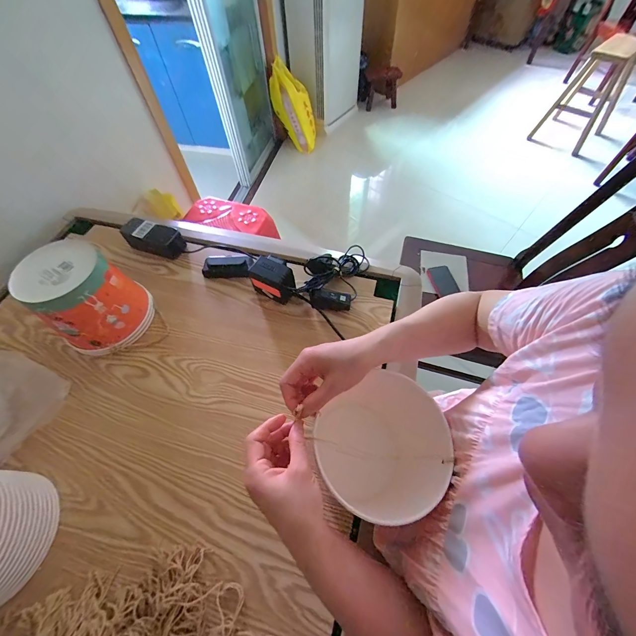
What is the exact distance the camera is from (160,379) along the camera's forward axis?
0.52 m

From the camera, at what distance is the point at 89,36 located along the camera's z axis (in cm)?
91.1

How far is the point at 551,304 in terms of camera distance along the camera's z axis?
0.28m

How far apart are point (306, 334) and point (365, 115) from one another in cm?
256.3

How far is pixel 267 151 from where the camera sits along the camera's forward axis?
2.15 m

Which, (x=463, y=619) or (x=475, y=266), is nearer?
(x=463, y=619)

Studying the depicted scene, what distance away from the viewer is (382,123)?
2401 millimetres

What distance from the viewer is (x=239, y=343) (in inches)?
21.88

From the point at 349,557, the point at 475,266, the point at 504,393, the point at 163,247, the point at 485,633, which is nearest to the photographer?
the point at 485,633

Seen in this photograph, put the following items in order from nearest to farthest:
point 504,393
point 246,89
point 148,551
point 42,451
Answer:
point 504,393, point 148,551, point 42,451, point 246,89

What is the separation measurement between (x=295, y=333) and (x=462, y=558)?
0.39 metres

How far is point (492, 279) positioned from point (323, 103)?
201.8 centimetres

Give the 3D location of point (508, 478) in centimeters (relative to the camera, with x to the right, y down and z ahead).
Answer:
(16.8, 14.2, 26.1)

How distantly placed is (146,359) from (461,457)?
0.53 metres

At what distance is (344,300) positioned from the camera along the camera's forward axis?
57.1 cm

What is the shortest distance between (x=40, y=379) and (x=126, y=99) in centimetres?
102.6

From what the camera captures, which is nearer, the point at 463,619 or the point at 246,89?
the point at 463,619

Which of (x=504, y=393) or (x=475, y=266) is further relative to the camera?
(x=475, y=266)

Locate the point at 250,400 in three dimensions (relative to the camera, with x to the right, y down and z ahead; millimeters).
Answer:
(-114, 139, 499)

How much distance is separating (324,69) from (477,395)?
2.54m

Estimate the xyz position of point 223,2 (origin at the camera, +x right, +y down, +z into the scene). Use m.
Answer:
(-0.491, -1.634, 1.534)

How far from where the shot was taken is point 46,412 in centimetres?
48.2

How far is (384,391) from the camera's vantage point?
378 mm
